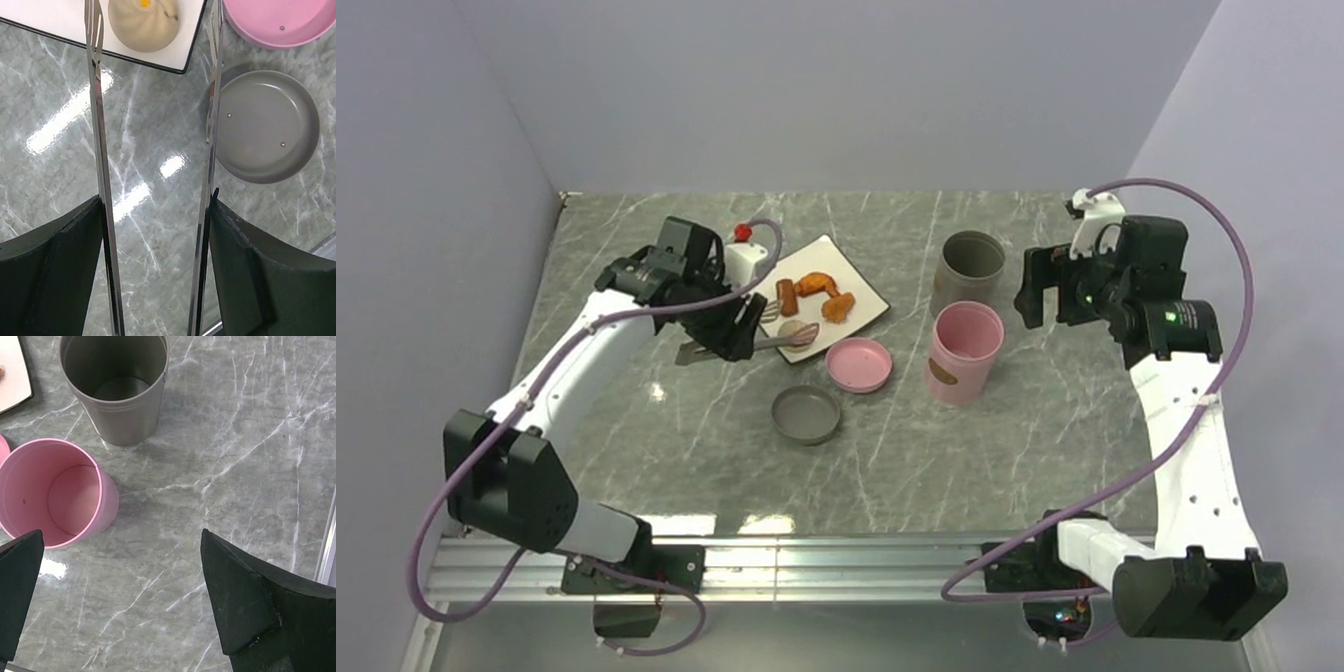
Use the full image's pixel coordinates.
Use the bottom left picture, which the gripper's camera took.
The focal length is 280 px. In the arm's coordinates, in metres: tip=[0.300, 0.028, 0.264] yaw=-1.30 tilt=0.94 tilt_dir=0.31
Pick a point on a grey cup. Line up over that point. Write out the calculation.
Grey cup: pixel (114, 385)
Going straight down, the gripper lands at: (139, 526)
Gap right in the picture ≈ -0.035 m
Gap up in the picture ≈ 0.207 m
Picture right, in the arm's axes = (cos(yaw), sin(yaw)) = (cos(-1.30), sin(-1.30)) = (0.267, -0.964)
Picture up, in the arm's axes = (-sin(yaw), cos(yaw)) = (0.964, 0.267)
Move = gap right * picture right + gap up * picture up = -0.035 * (0.267, -0.964) + 0.207 * (0.964, 0.267) = (0.190, 0.089) m
Goal = tip + move = (0.300, 0.028) + (0.190, 0.089) = (0.490, 0.117) m
Distance to move = sqrt(0.190^2 + 0.089^2) = 0.210 m
Already lined up (within 0.02 m)? 0.210 >= 0.02, so no
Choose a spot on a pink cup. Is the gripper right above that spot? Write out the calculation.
Pink cup: pixel (51, 493)
Going straight down, the gripper lands at: (139, 526)
Gap right in the picture ≈ -0.129 m
Gap up in the picture ≈ 0.049 m
Picture right, in the arm's axes = (cos(yaw), sin(yaw)) = (cos(-1.30), sin(-1.30)) = (0.267, -0.964)
Picture up, in the arm's axes = (-sin(yaw), cos(yaw)) = (0.964, 0.267)
Move = gap right * picture right + gap up * picture up = -0.129 * (0.267, -0.964) + 0.049 * (0.964, 0.267) = (0.013, 0.137) m
Goal = tip + move = (0.300, 0.028) + (0.013, 0.137) = (0.313, 0.165) m
Distance to move = sqrt(0.013^2 + 0.137^2) = 0.138 m
Lined up (within 0.02 m)? 0.138 >= 0.02, so no
